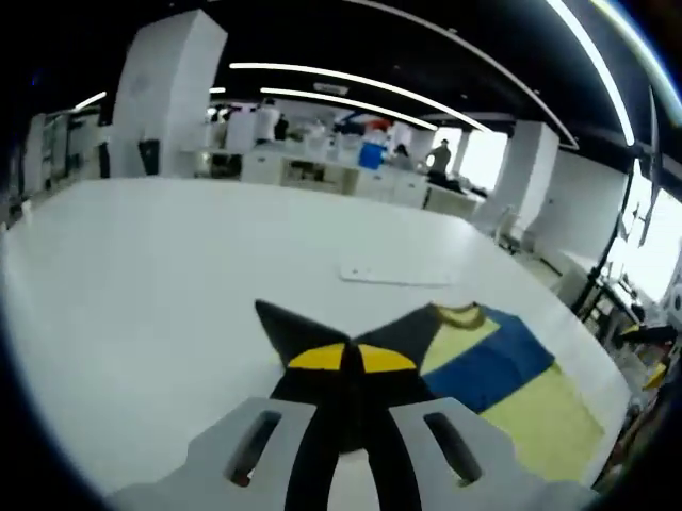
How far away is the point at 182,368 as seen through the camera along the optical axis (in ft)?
0.56

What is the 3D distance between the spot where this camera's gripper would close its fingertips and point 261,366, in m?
0.15

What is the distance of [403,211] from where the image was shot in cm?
94.1

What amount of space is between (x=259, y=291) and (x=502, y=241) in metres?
3.75

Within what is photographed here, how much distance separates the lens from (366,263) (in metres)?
0.47

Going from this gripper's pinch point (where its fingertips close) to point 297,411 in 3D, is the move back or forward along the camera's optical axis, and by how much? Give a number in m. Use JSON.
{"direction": "back", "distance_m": 0.070}

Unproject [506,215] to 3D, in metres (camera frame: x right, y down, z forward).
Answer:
(1.841, -0.403, 2.161)

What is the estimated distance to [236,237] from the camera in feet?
1.47

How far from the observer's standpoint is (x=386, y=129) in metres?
5.82

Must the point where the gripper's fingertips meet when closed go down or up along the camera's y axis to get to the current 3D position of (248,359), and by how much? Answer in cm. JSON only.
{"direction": "down", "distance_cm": 7.4}

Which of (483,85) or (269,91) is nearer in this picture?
(483,85)

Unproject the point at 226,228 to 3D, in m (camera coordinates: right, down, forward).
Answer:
(-0.291, -0.051, 0.476)

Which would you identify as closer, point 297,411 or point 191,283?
point 297,411

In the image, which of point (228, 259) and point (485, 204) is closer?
point (228, 259)

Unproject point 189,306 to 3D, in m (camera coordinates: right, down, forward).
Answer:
(-0.226, 0.079, 0.252)

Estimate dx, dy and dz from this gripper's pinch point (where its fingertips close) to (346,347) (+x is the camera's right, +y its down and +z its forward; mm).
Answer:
(1, 2, -12)

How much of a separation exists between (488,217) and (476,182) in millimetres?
3419

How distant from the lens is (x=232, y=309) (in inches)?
10.85

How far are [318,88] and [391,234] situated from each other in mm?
6566

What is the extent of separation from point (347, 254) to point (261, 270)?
7.55 inches

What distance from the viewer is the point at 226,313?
26.5 cm

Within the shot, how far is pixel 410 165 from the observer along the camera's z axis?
4.18 m

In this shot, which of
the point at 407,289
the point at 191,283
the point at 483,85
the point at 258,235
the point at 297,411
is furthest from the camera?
the point at 483,85

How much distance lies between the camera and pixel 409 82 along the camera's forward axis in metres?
3.91

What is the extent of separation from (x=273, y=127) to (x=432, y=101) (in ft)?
12.02

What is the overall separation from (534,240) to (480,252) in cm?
340.3

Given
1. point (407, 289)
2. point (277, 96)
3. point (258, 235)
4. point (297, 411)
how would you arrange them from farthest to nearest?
1. point (277, 96)
2. point (258, 235)
3. point (407, 289)
4. point (297, 411)
